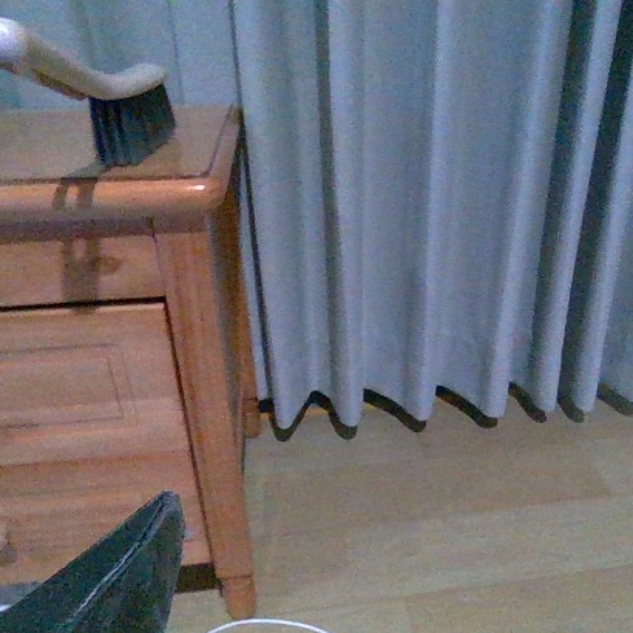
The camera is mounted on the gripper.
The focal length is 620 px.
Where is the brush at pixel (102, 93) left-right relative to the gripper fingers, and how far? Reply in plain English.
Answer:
Lining my fingers up with the brush at pixel (102, 93) takes a sideways move of 205 millimeters left.
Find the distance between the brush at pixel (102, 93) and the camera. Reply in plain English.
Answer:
The distance between the lens and the brush at pixel (102, 93) is 433 millimeters.
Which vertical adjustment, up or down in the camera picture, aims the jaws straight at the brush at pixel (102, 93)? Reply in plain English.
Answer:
For pointing at the brush at pixel (102, 93), the required shift in the wrist image is up.
